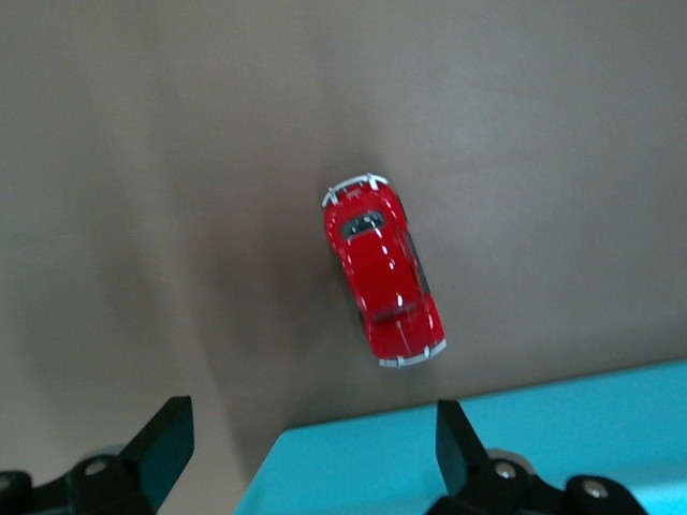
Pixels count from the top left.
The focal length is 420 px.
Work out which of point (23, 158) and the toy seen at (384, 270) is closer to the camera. the toy seen at (384, 270)
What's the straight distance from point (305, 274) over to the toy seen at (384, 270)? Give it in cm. around 5.9 cm
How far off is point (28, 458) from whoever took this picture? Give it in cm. around 31.1 cm
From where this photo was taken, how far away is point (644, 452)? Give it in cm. around 17.7 cm
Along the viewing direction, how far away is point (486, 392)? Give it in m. around 0.263 m
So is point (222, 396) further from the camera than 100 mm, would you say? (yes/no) yes
